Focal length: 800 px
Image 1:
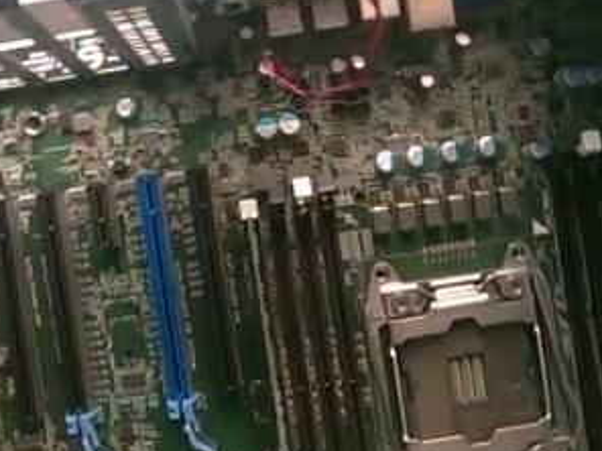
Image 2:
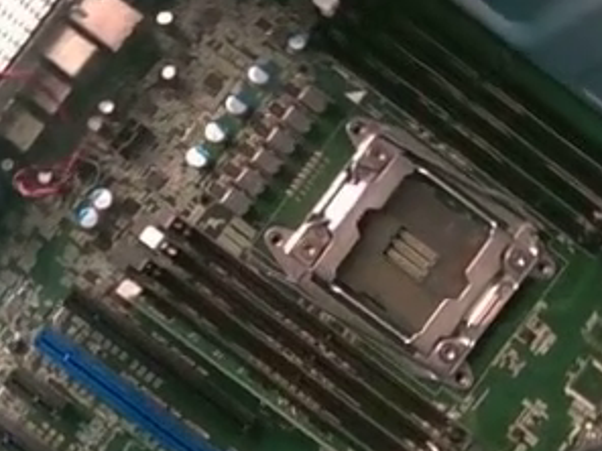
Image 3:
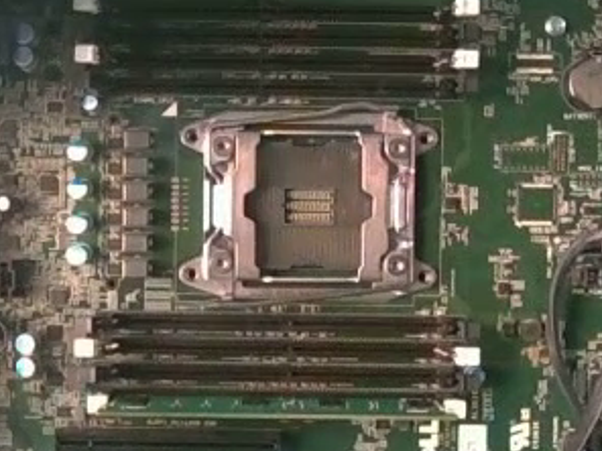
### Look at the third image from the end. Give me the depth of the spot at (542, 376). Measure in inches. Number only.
13.1

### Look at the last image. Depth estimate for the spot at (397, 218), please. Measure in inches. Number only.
12.8

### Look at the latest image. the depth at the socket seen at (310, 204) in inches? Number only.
12.8

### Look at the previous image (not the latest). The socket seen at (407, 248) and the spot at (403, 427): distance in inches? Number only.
2.8

